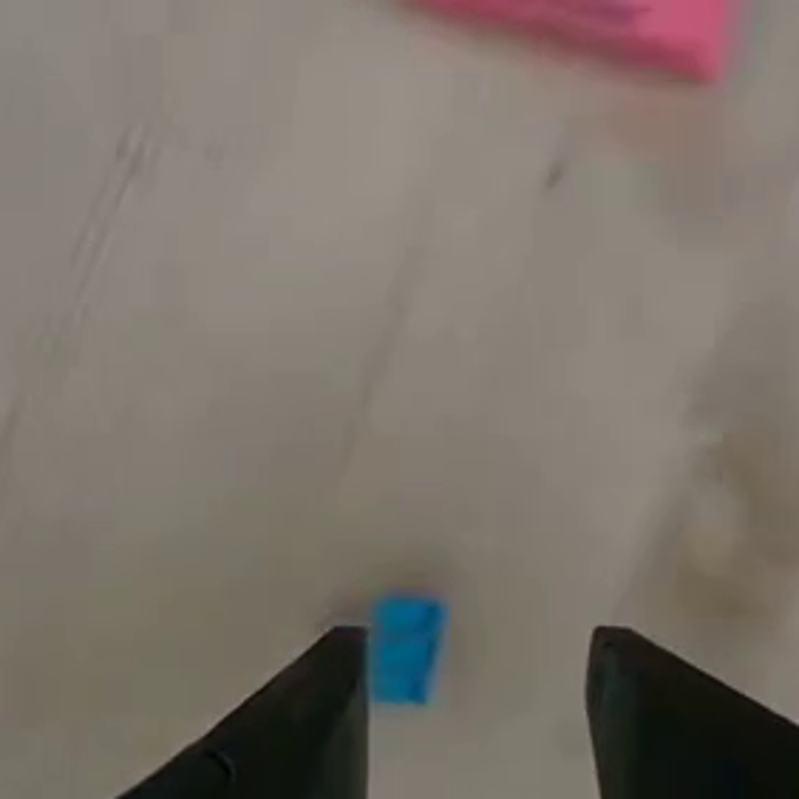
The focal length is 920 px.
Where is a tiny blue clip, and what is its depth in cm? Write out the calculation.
Position in the image: (409, 647)
Opposite edges: (409, 593), (409, 706)
Size in pixels = 706 − 593 = 113 px
True size ≈ 1.8 cm
Distance from the camera = focal length × true size ÷ size in pixels = 920 × 1.8 ÷ 113 = 14.7 cm
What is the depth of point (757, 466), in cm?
14.8
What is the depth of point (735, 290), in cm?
14.6
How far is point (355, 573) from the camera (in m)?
0.143
